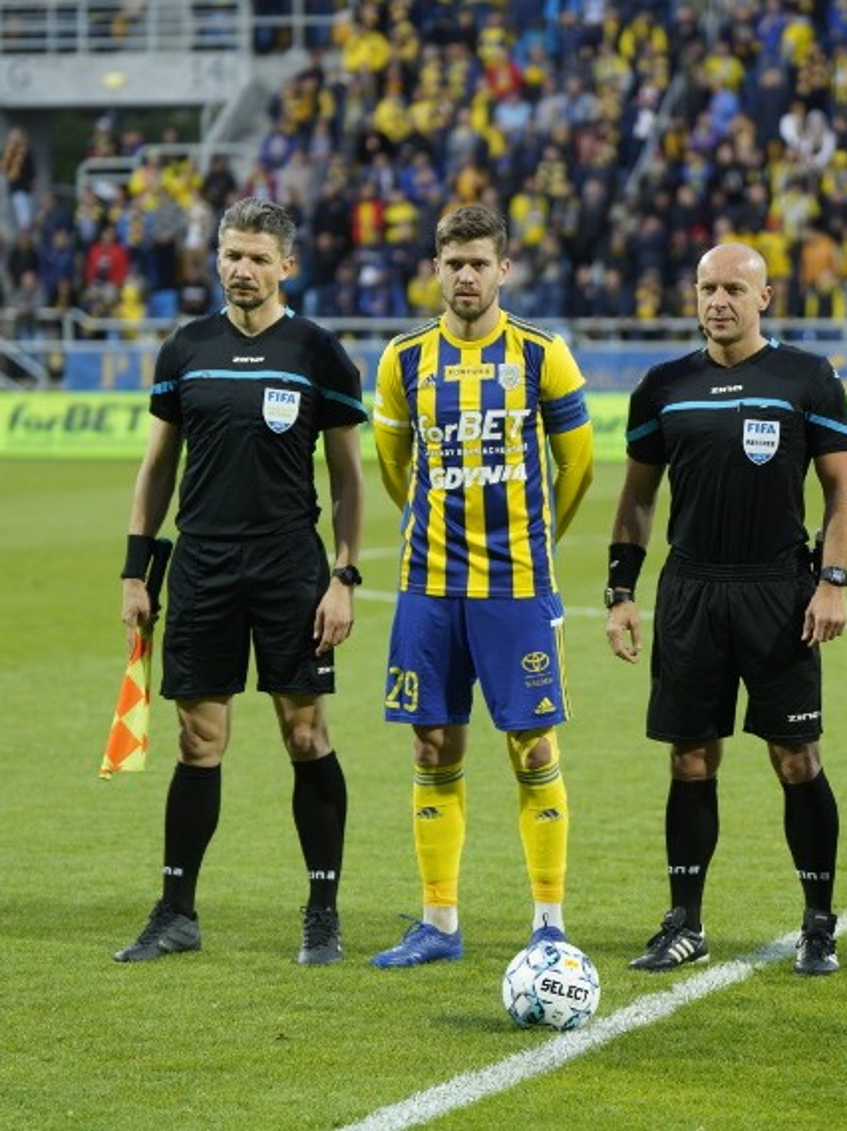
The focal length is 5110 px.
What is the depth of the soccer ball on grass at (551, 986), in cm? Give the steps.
Edge pixels: (501, 986), (601, 986)
Physical size ~ 24.8 cm
Apparent size = 601 - 501 = 100 px
Depth = focal length * physical size / apparent size = 5110 * 24.8 / 100 = 1267.3 cm
